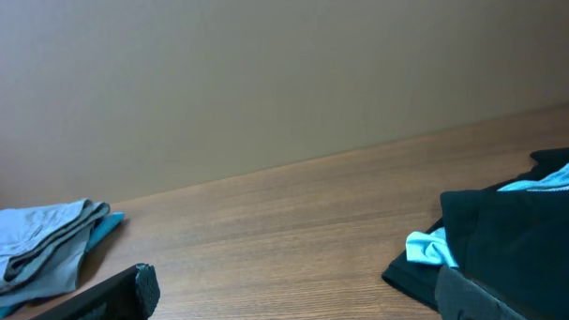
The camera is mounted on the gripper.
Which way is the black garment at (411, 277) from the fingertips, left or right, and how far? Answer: I'd say 0.110 metres to the right.
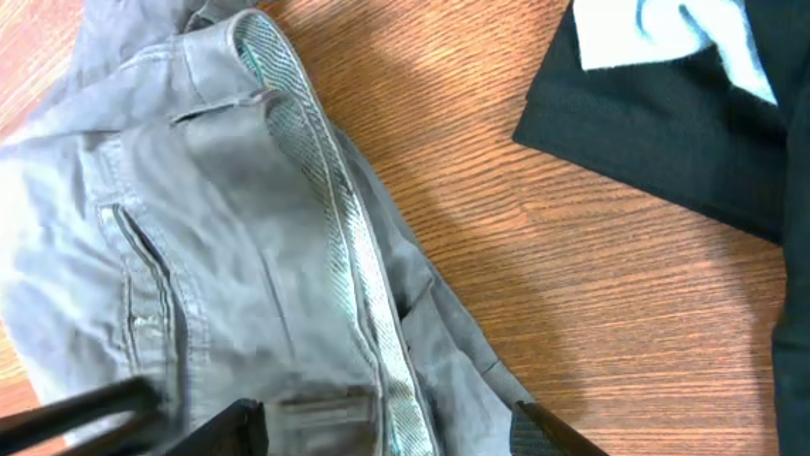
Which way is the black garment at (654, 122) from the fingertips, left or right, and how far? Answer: I'd say 0.087 metres to the right.
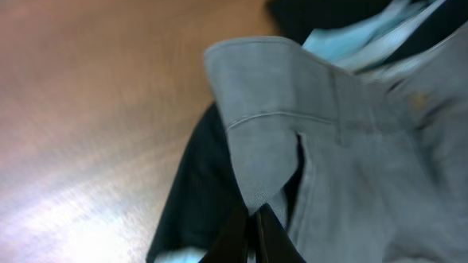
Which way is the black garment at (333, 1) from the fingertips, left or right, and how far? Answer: I'd say 0.078 metres to the right.
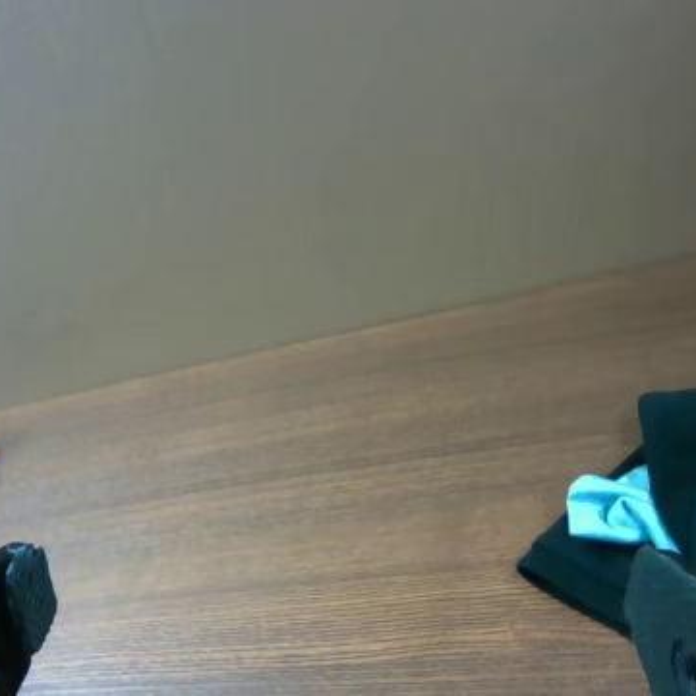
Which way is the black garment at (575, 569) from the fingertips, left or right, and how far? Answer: I'd say 0.109 metres to the right.
